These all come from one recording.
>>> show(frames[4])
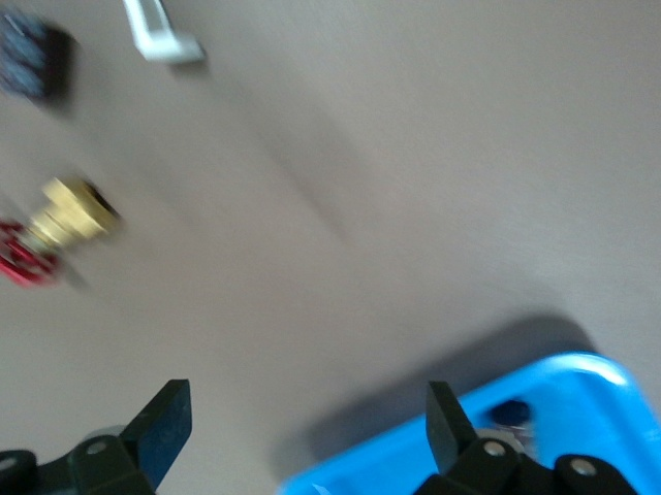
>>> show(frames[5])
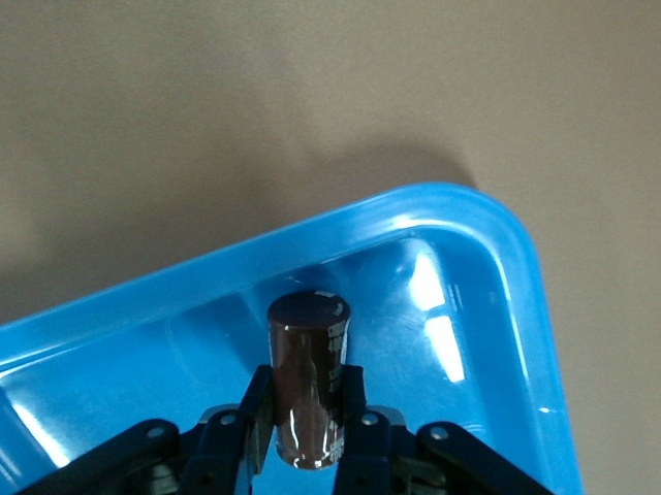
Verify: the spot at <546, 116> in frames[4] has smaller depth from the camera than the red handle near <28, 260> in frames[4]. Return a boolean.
true
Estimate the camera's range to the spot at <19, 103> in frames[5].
134 mm
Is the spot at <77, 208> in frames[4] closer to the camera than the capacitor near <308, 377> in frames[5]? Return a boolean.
false
